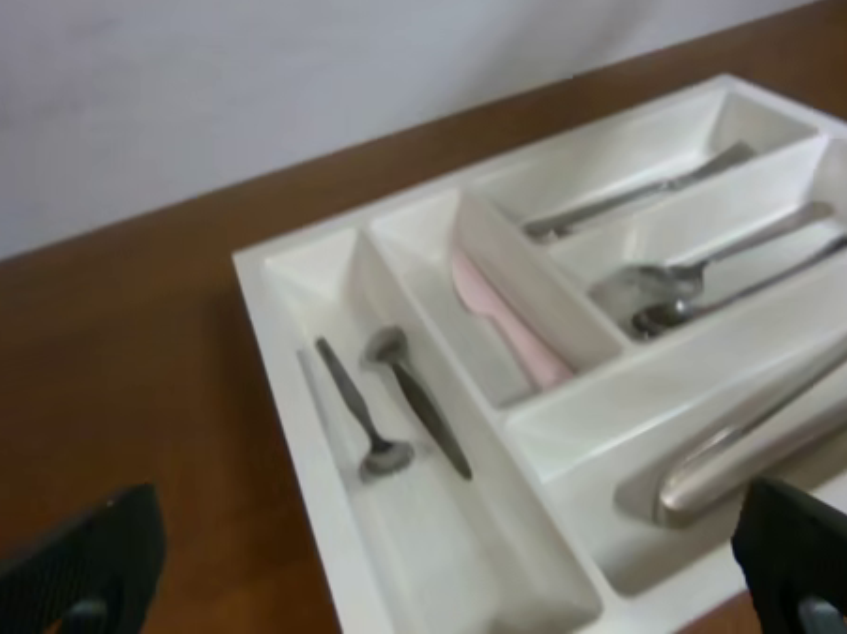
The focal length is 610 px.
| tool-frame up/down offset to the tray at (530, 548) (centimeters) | down: 15 |
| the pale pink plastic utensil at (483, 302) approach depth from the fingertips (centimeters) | 31 |
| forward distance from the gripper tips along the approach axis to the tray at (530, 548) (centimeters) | 13 |
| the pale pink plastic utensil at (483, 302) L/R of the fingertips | right |
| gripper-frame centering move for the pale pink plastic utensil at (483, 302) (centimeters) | right: 2 and down: 12 |
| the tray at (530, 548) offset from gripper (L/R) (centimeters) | right: 4 |
